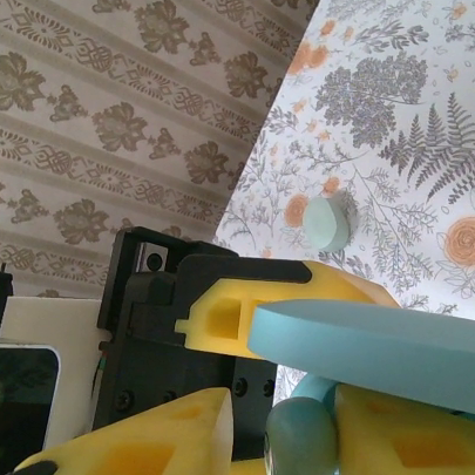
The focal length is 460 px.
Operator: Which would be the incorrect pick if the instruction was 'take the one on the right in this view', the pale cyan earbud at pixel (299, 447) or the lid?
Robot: The pale cyan earbud
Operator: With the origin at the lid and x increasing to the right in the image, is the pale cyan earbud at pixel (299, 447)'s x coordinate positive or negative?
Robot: Negative
